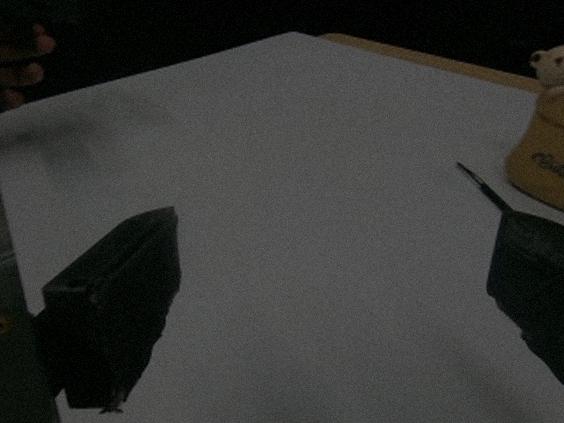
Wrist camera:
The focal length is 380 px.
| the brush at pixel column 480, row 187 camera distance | 0.29 meters. |
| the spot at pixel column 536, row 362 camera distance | 0.18 meters. |
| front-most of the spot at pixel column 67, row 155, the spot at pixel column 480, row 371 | The spot at pixel column 480, row 371. |
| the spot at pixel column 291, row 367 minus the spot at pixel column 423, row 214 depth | -0.08 meters. |
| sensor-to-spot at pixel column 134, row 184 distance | 0.35 meters. |
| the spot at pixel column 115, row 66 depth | 1.19 meters. |
